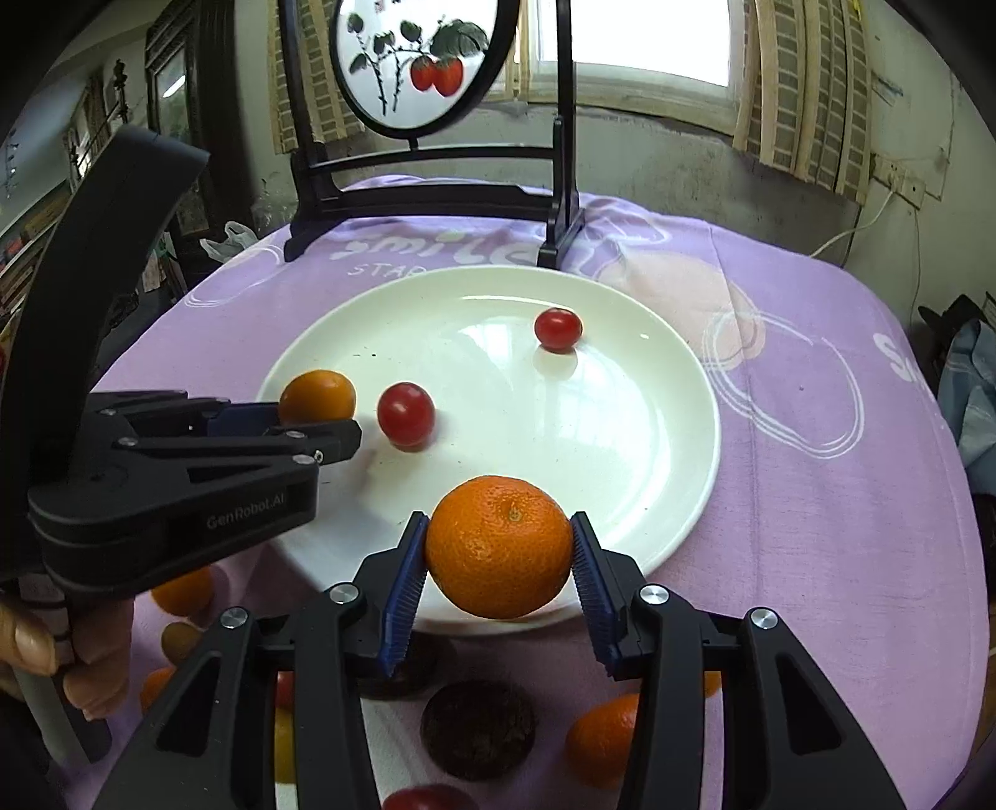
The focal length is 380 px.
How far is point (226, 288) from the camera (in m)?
0.365
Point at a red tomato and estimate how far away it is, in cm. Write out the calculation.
Location: (406, 412)
Opposite edges: (405, 382), (405, 447)
Size in pixels = 447 - 382 = 65 px
Real size ~ 3.3 cm
Depth = focal length * real size / size in pixels = 380 * 3.3 / 65 = 19.3 cm
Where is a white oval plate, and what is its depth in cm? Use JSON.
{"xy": [610, 425], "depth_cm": 20.4}
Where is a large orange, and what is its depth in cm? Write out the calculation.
Location: (499, 541)
Opposite edges: (426, 537), (571, 558)
Size in pixels = sqrt((571 - 426)**2 + (558 - 537)**2) = 147 px
Real size ~ 4.2 cm
Depth = focal length * real size / size in pixels = 380 * 4.2 / 147 = 10.9 cm
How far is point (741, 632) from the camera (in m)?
0.062
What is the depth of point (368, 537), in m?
0.166
